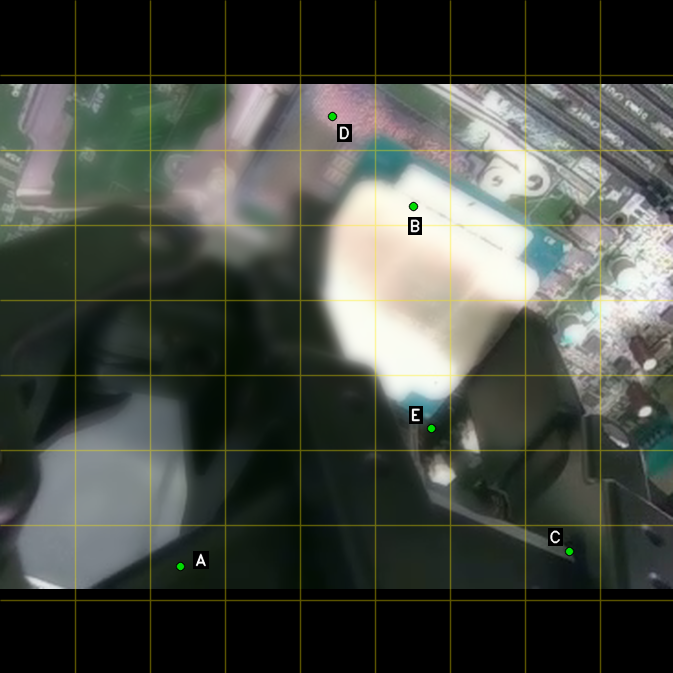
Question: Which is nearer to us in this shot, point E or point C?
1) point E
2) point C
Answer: 2)

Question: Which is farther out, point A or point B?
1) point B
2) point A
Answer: 1)

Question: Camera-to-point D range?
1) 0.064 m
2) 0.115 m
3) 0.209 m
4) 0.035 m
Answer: 3)

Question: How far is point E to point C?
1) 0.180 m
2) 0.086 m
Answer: 1)

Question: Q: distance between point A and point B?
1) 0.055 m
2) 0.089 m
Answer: 2)

